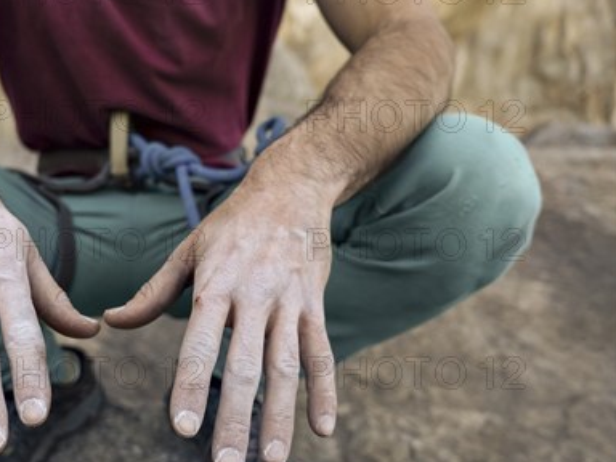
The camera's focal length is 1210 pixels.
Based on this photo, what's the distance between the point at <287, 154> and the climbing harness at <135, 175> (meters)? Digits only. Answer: 0.230
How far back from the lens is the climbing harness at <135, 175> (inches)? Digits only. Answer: 46.9
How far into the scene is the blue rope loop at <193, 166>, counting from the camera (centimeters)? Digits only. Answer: 114.4
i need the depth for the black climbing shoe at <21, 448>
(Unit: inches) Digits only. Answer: 44.7
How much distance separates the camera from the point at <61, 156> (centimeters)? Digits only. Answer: 127.2
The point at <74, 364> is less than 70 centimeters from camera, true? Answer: No.
